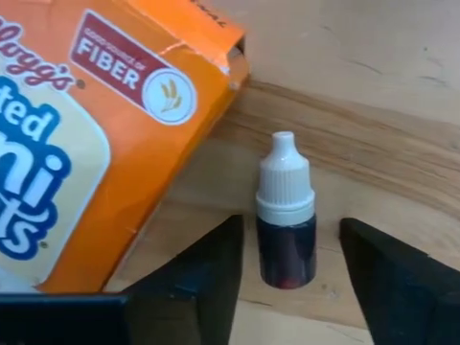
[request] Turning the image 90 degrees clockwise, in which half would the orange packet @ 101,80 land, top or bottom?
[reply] Top.
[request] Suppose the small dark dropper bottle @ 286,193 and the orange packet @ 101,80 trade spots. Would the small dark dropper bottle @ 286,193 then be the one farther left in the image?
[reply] Yes.
